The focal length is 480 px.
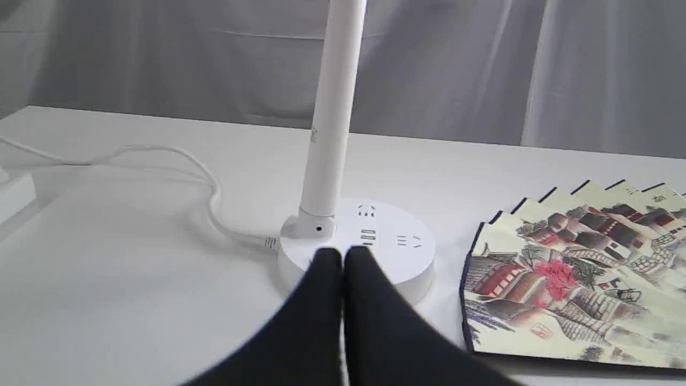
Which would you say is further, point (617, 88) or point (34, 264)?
point (617, 88)

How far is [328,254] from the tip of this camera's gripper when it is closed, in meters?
0.012

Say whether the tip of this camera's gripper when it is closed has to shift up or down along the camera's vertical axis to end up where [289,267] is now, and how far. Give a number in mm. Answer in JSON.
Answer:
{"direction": "down", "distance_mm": 59}

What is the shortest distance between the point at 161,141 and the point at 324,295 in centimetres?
66.5

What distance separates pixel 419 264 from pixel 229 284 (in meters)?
0.168

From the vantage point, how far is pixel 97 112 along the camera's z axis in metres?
0.786

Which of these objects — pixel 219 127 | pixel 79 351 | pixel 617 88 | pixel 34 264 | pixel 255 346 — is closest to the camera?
pixel 255 346

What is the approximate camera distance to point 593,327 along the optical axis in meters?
0.395

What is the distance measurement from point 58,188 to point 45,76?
912mm

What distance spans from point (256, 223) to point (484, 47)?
93.1 cm

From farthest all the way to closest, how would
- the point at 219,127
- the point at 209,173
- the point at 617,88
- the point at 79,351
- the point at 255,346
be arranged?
the point at 617,88
the point at 219,127
the point at 209,173
the point at 79,351
the point at 255,346

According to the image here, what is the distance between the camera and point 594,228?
0.536 m

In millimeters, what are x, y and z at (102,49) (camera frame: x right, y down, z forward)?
(-628, -308, 1300)

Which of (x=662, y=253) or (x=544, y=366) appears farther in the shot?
(x=662, y=253)

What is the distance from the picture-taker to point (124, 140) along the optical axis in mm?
695

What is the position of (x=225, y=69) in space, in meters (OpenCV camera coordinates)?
(-0.306, -0.260, 1.325)

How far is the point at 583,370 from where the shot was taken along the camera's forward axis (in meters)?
0.363

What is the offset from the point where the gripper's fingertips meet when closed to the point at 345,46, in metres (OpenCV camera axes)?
(0.004, -0.119, 0.245)

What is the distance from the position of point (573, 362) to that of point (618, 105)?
3.642ft

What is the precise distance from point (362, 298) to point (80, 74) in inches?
56.62

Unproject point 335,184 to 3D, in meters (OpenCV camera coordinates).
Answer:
(-0.001, 0.017, 0.418)

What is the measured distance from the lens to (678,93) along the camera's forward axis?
1243mm

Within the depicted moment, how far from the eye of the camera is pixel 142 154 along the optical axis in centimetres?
65.8

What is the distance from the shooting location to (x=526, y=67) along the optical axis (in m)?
1.255

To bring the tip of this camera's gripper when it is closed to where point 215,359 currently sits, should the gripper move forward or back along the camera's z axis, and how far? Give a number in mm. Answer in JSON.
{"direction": "forward", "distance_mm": 231}

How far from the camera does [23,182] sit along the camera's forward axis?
52.5cm

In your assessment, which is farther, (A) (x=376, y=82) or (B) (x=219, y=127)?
(A) (x=376, y=82)
